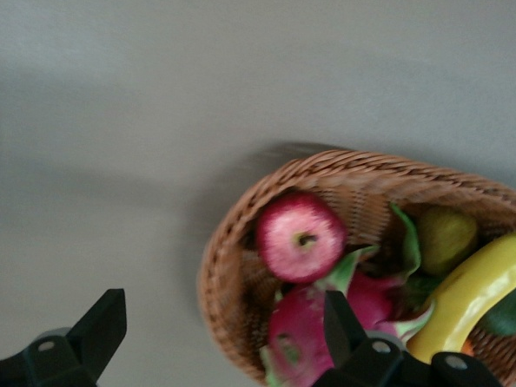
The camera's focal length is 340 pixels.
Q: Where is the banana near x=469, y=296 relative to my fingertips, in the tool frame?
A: right: 19.5 centimetres, down: 4.2 centimetres, forward: 10.9 centimetres
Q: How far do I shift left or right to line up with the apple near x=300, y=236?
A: right: 5.1 centimetres
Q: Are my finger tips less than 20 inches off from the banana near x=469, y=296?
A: yep
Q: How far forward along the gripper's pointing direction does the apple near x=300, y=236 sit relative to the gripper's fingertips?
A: 9.0 centimetres
